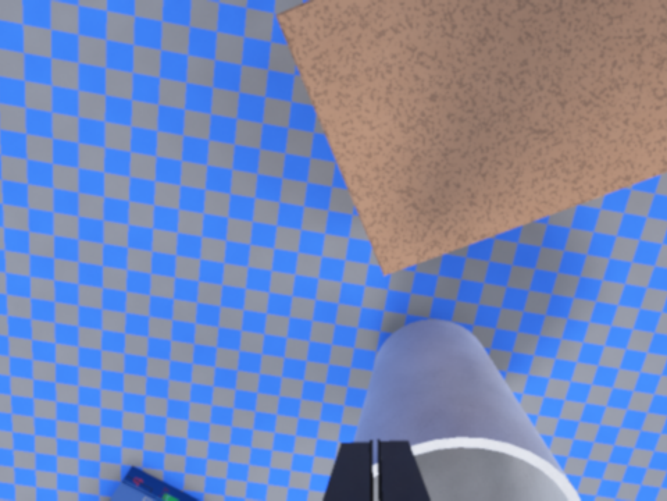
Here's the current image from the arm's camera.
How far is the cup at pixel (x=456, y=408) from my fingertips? 5.0 centimeters
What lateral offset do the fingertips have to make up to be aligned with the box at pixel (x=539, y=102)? Right by 5.1 centimeters
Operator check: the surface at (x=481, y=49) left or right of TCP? Right
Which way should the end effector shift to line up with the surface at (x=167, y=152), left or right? Left
